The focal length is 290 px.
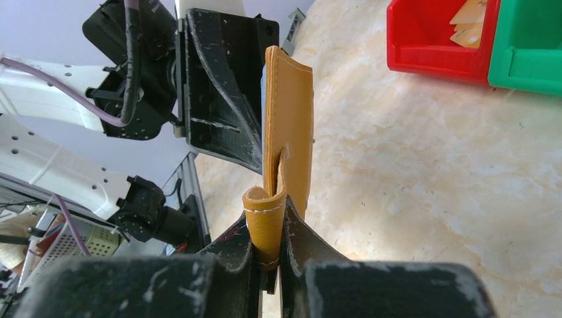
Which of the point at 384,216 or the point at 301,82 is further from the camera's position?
the point at 384,216

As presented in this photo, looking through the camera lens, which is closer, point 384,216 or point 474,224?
point 474,224

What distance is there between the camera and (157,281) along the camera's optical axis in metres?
0.03

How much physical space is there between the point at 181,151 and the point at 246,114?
670 mm

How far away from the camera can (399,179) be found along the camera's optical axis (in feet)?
0.94

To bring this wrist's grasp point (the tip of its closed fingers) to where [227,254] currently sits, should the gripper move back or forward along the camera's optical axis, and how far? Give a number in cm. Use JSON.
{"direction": "back", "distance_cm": 7.4}

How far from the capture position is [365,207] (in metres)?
0.30

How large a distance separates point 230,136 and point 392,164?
182mm

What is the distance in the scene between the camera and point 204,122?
21.8 centimetres

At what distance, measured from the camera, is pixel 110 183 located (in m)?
0.45

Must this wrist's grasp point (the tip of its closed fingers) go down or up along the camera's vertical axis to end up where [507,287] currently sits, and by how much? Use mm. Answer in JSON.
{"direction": "down", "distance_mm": 63}

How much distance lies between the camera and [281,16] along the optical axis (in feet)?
2.35

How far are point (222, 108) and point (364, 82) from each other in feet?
0.86

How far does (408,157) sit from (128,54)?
27.9 centimetres

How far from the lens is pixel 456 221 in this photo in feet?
0.75

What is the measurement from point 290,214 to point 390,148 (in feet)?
0.77

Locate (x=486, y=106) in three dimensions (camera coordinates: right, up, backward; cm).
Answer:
(18.7, 5.0, -25.7)

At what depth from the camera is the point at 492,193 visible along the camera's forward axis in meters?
0.22

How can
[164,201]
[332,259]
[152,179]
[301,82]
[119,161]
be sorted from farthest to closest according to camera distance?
[152,179]
[119,161]
[164,201]
[301,82]
[332,259]

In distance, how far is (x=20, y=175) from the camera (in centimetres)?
38.4

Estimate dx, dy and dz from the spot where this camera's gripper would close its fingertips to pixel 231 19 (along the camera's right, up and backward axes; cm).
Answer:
(-3.3, 12.5, -6.2)

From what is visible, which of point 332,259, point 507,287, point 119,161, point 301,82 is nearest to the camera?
point 332,259

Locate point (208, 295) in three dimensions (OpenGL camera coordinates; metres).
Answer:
(-0.008, -0.015, -0.031)

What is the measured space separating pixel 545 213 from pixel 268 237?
0.689 feet

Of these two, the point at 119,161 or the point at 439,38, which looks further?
the point at 119,161

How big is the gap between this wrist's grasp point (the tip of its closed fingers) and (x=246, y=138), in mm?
58

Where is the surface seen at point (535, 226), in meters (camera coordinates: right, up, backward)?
(0.172, -0.045, -0.192)
